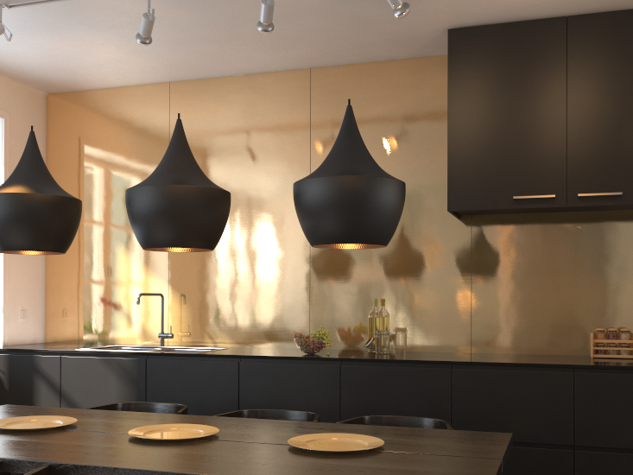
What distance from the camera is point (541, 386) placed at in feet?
13.0

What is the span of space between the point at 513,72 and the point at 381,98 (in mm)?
991

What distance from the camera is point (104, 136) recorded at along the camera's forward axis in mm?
5733

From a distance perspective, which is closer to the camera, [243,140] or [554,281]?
[554,281]

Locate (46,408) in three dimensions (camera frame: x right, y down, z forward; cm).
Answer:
(-132, 84, 367)

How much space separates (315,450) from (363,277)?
2437mm

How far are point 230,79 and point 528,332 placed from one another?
2.66m

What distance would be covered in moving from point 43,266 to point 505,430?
3.66 meters

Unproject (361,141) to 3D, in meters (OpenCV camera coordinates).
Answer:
(0.16, -0.35, 2.80)

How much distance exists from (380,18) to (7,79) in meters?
2.80

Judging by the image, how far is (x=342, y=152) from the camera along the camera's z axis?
2.75m

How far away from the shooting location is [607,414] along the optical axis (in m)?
3.85

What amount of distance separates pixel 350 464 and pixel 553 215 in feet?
9.04

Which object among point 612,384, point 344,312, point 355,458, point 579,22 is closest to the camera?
point 355,458

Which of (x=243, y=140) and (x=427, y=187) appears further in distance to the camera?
(x=243, y=140)

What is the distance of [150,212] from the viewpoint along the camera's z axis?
9.33ft

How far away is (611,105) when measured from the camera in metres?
4.19

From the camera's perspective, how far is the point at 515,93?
4.36m

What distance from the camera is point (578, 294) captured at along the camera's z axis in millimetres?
4612

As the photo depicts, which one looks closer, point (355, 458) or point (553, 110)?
point (355, 458)

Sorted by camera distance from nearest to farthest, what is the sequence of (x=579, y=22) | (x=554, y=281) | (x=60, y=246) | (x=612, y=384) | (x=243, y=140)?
(x=60, y=246), (x=612, y=384), (x=579, y=22), (x=554, y=281), (x=243, y=140)

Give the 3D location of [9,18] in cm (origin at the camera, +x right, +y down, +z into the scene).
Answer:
(-172, -122, 437)

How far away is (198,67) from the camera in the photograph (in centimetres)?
527
